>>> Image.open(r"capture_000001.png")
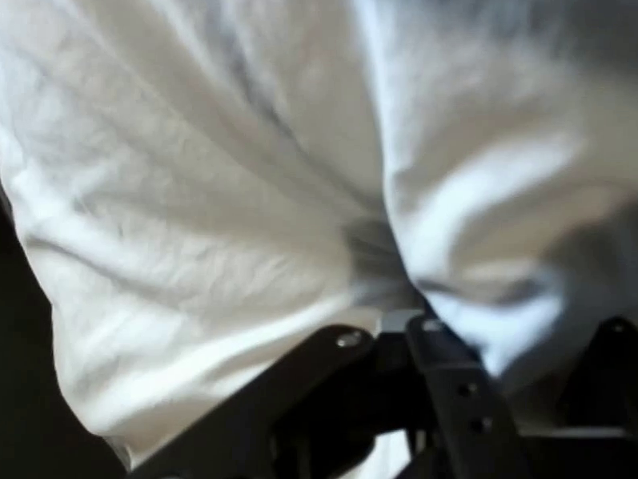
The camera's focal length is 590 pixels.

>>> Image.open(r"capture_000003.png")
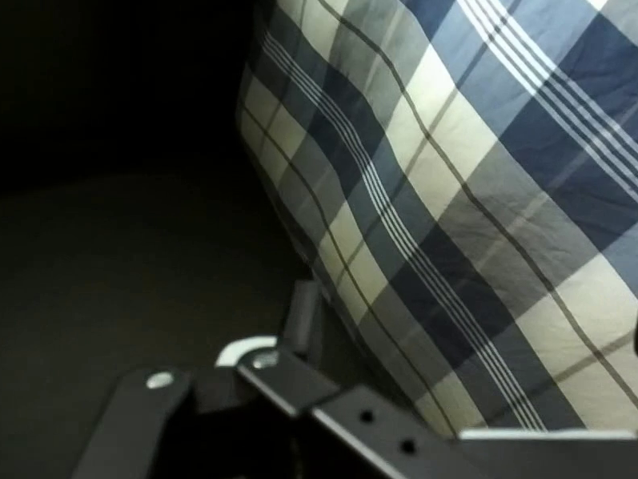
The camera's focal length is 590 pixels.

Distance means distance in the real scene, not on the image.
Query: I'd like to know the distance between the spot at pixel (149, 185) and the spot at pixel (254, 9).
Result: 0.43 m
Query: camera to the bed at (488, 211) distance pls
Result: 0.65 m
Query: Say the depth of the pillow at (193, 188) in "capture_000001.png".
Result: 0.18 m
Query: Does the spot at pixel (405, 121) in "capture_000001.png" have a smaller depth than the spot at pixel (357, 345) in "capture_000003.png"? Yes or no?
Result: yes
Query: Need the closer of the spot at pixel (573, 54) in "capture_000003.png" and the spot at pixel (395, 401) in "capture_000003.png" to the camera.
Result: the spot at pixel (573, 54) in "capture_000003.png"
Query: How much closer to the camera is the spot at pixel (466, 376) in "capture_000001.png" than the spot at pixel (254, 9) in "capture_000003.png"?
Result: 0.91 m
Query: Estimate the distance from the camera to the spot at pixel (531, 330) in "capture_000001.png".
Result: 0.11 m
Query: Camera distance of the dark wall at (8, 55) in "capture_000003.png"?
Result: 0.95 m
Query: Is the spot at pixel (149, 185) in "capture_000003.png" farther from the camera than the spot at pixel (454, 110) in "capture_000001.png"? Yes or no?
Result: yes
